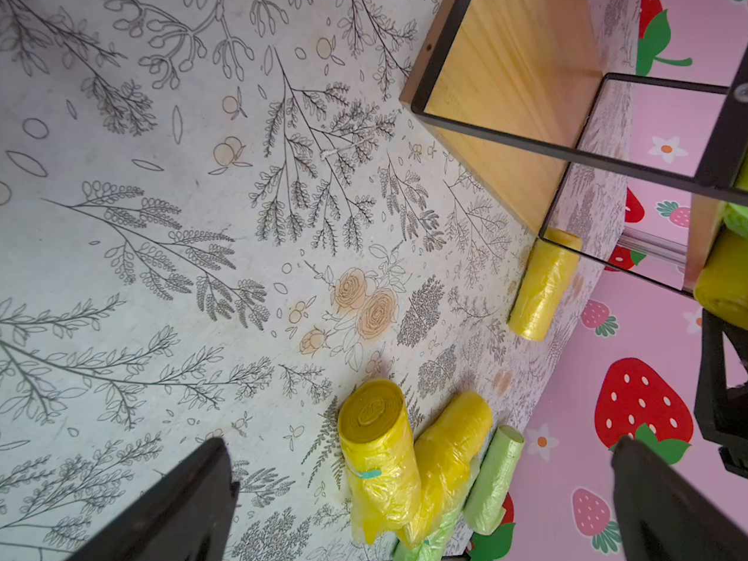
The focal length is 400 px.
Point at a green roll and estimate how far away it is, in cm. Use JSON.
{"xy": [485, 511], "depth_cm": 58.0}
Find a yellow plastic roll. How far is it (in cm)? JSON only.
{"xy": [374, 429], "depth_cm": 27.6}
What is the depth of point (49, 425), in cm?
15.5
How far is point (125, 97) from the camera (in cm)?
14.3
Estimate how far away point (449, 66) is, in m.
0.250
